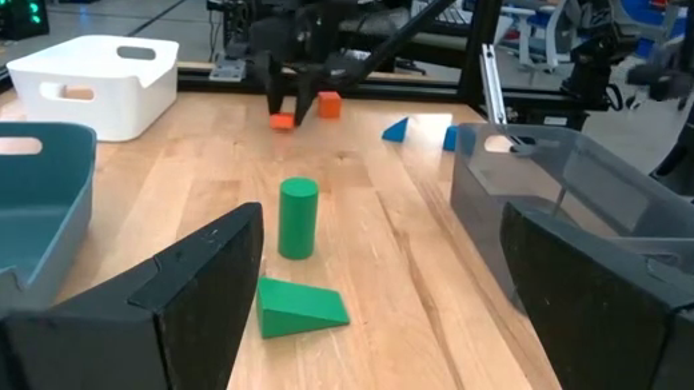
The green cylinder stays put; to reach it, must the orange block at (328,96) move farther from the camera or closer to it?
closer

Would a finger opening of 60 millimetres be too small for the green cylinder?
no

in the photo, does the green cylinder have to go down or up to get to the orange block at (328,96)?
up

